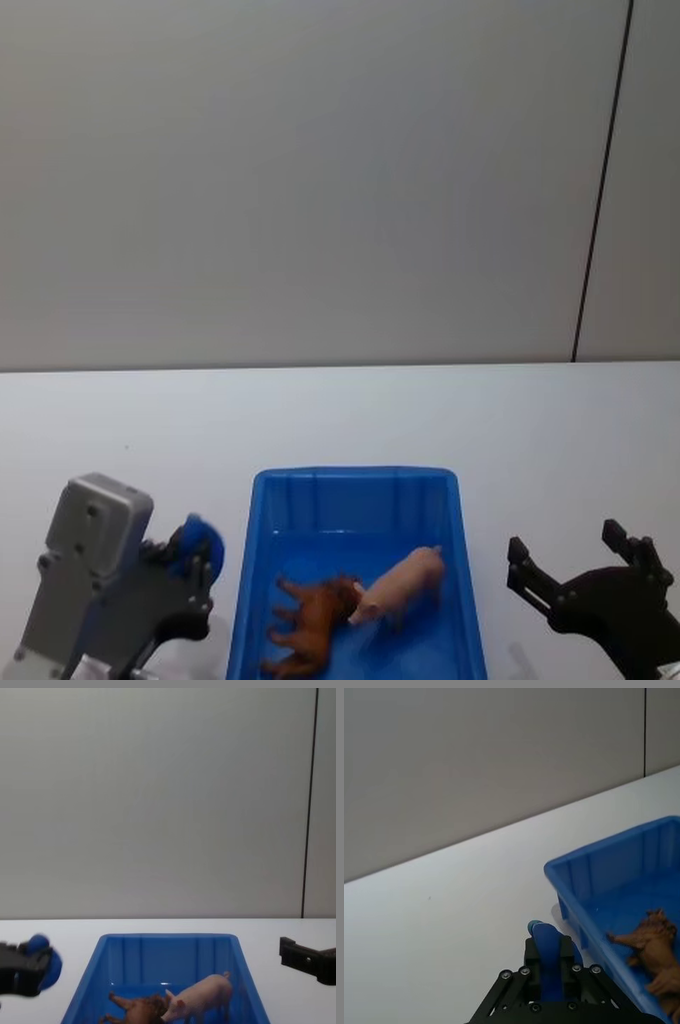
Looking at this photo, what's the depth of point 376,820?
47.2 cm.
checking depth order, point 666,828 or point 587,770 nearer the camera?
Point 666,828.
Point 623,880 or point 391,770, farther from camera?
Point 391,770.
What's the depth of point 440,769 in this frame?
46.4 cm.
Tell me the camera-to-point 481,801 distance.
51.3 cm.
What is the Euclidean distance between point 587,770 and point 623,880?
30.2 cm.
